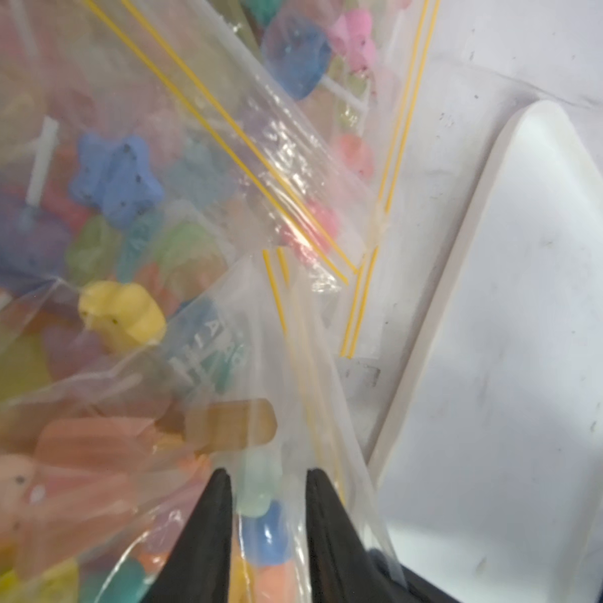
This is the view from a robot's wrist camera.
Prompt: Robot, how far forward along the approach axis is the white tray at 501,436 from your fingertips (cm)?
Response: 9.5 centimeters

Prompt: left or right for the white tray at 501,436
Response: right

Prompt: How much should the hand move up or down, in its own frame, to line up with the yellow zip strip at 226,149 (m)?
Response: 0.079 meters up

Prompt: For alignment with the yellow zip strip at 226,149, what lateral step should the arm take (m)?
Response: 0.015 meters to the left

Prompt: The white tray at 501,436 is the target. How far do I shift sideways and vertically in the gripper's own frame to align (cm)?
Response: 14.6 centimeters to the right, 8.6 centimeters down

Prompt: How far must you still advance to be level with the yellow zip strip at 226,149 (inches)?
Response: 1.9 inches

